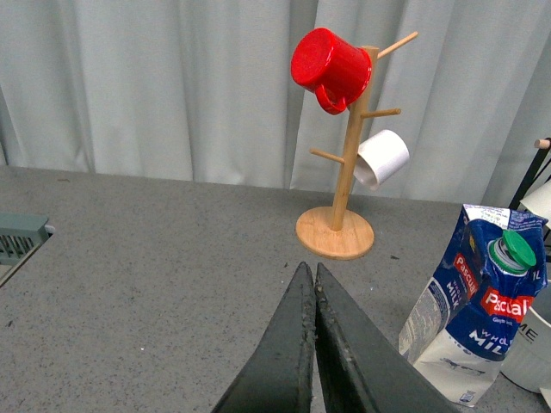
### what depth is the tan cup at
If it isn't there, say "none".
none

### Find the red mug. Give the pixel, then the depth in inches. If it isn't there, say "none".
(331,66), 14.6 inches

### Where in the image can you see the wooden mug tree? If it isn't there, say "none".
(341,181)

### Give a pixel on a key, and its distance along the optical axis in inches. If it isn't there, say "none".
none

